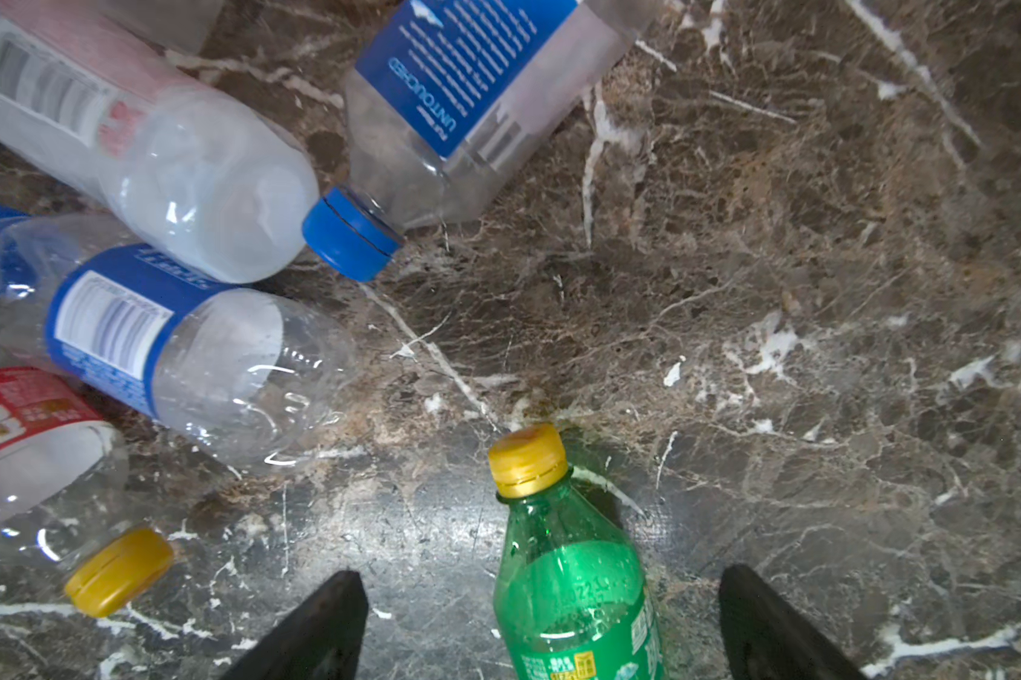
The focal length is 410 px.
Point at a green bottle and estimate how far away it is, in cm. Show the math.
Pixel: (575, 603)
Edges: (494, 607), (641, 565)
Size in pixels = √((641 - 494)² + (607 - 565)²) = 153 px
Actual size ≈ 5.7 cm
Depth = focal length × actual size / size in pixels = 410 × 5.7 / 153 = 15.3 cm
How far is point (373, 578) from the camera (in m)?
0.201
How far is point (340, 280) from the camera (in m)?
0.187
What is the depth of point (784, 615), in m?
0.076
